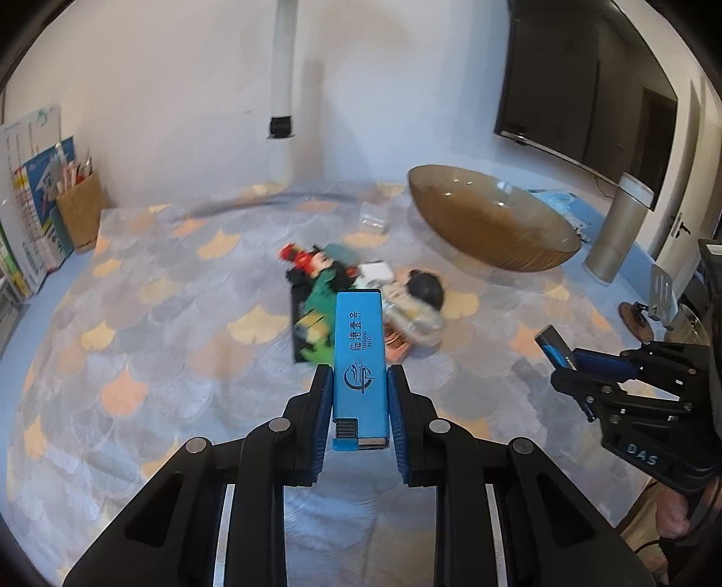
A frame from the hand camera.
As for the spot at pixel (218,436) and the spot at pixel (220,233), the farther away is the spot at pixel (220,233).
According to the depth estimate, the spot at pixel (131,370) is 17.6 centimetres from the camera.
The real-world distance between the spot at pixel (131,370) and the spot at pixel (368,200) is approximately 38.2 centimetres.
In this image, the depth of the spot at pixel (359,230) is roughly 36.2 centimetres.
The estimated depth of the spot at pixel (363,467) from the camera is 15.3 centimetres.
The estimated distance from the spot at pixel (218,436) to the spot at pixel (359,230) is 29.5 centimetres.
